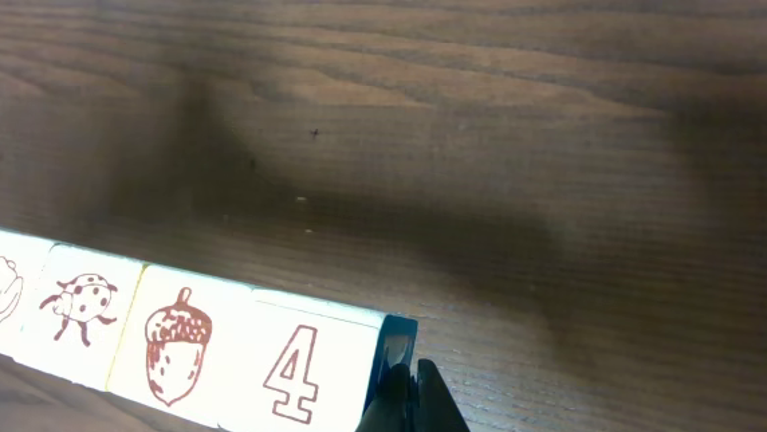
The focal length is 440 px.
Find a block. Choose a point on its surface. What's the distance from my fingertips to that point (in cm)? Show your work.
Where the fingertips would meet: at (399, 399), depth ≈ 9.5 cm
Block: at (188, 309), depth ≈ 10.1 cm
Ahead = object depth - fingertip depth = 10.1 - 9.5 = 0.6 cm
Right of the fingertips ≈ -5.0 cm
Down from the fingertips ≈ -1.9 cm
Distance = √(ahead² + right² + down²) = √(0.6² + (-5.0)² + (-1.9)²) = 5.4 cm
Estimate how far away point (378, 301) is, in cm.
19.4
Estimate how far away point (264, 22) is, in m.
0.252
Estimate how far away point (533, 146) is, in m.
0.190
